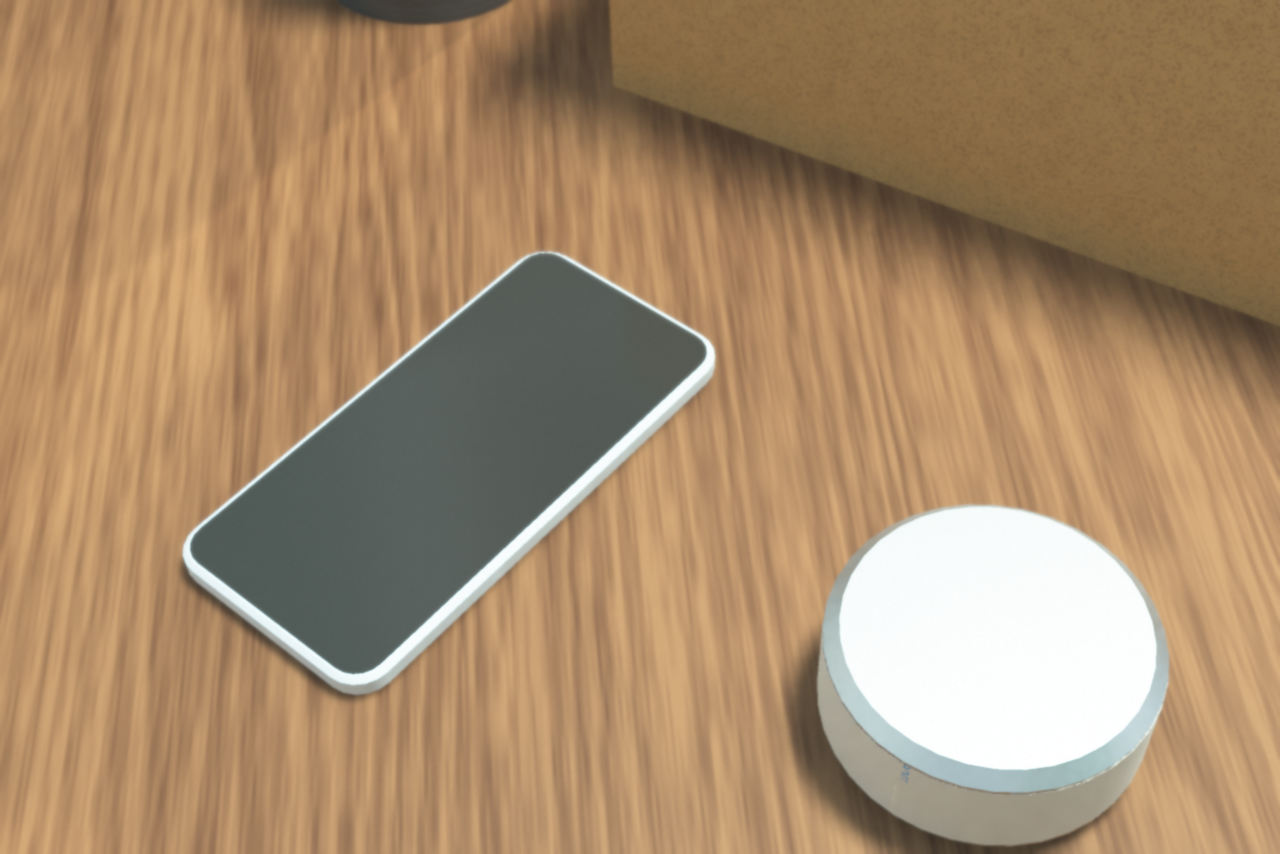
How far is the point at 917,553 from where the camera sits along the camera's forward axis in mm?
470

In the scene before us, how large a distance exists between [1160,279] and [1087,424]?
0.216 ft

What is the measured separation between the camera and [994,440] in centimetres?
53.9

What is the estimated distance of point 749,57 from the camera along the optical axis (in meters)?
0.603

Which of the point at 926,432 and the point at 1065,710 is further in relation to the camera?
the point at 926,432

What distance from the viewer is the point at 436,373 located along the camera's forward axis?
550 millimetres

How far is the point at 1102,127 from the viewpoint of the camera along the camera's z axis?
548mm

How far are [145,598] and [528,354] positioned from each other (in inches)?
5.19

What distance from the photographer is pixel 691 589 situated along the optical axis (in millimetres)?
507

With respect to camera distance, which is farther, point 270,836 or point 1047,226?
point 1047,226

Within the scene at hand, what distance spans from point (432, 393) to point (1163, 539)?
214 mm

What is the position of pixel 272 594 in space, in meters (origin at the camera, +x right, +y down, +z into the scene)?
(-0.100, 0.045, 0.499)

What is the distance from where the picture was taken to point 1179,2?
50.5 centimetres

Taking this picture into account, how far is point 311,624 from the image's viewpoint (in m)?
0.493

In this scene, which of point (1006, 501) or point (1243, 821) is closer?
point (1243, 821)

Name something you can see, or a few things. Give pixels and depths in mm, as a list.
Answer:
- can (990, 674): 446 mm

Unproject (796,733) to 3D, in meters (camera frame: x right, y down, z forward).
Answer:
(0.041, 0.079, 0.477)

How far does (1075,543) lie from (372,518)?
19.1 centimetres
